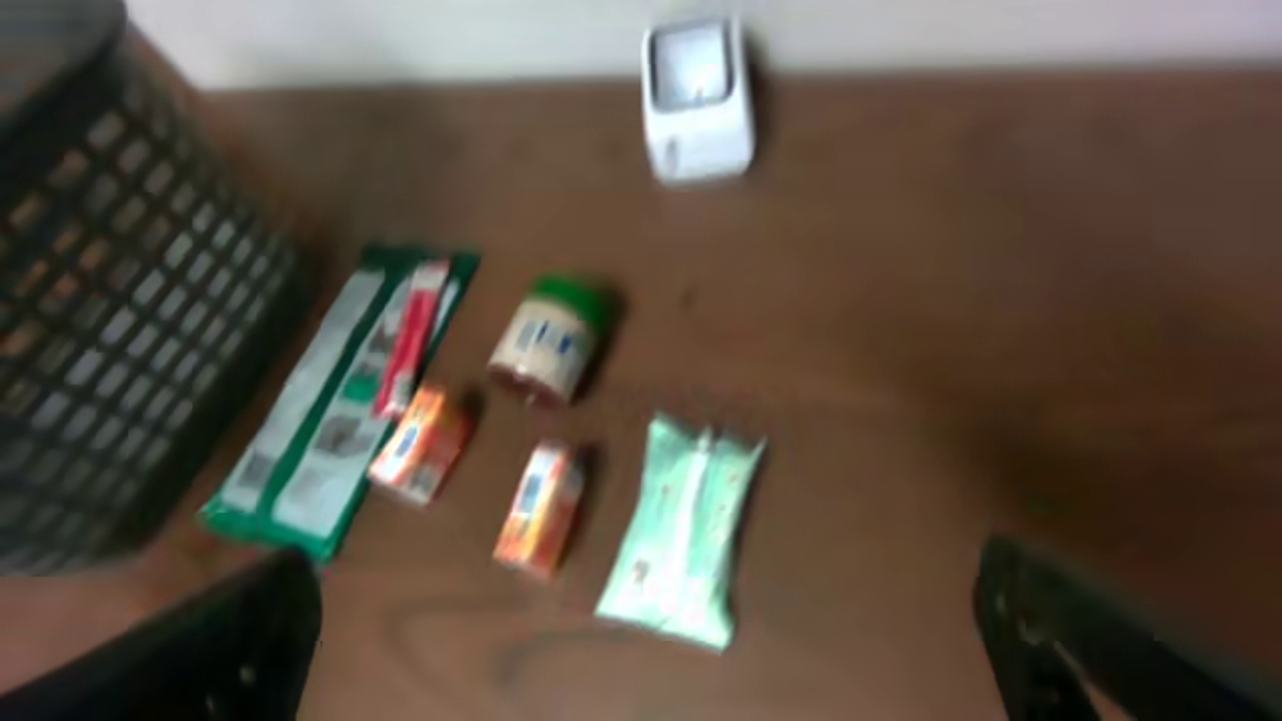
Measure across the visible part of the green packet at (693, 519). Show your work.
Actual span ≈ 13.1 cm
Edge pixels: (661, 631), (717, 437)
Span in pixels = √((717 − 661)² + (631 − 437)²) = 202 px
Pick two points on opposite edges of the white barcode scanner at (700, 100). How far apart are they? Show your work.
Actual span ≈ 8.9 cm
Edge pixels: (644, 106), (750, 96)
Span in pixels = √((750 − 644)² + (106 − 96)²) = 106 px
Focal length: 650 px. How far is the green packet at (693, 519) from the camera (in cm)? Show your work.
Depth = focal length × actual span ÷ span in pixels = 650 × 13.1 ÷ 202 = 42.2 cm
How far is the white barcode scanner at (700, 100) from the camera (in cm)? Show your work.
Depth = focal length × actual span ÷ span in pixels = 650 × 8.9 ÷ 106 = 54.6 cm
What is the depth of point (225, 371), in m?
0.58
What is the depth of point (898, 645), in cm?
37.4
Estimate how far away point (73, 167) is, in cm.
42.8
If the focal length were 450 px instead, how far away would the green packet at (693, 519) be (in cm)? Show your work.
Depth = focal length × actual span ÷ span in pixels = 450 × 13.1 ÷ 202 = 29.2 cm
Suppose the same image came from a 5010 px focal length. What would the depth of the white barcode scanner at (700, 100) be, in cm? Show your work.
Depth = focal length × actual span ÷ span in pixels = 5010 × 8.9 ÷ 106 = 420.7 cm
